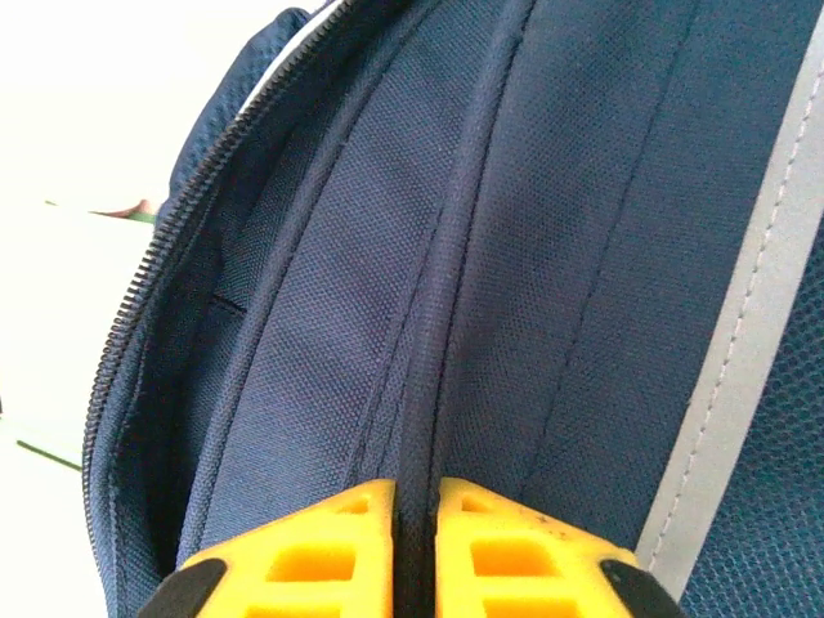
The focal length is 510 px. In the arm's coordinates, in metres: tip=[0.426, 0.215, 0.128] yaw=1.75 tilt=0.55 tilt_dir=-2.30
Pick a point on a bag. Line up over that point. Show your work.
Bag: pixel (580, 258)
Where the gripper would land: (517, 396)
Offset right in the image ≈ 0.029 m
Offset up in the image ≈ 0.047 m
Image right, in the arm's axes = (cos(yaw), sin(yaw)) = (cos(1.75), sin(1.75)) = (-0.178, 0.984)
Image up, in the arm's axes = (-sin(yaw), cos(yaw)) = (-0.984, -0.178)
Move = offset right · image right + offset up · image up = 0.029 · (-0.178, 0.984) + 0.047 · (-0.984, -0.178) = (-0.051, 0.020) m
Goal = tip + move = (0.426, 0.215) + (-0.051, 0.020) = (0.375, 0.235) m
Length of the move = √((-0.051)² + 0.020²) = 0.055 m
Already lined up (within 0.02 m)? 0.055 ≥ 0.02, so no
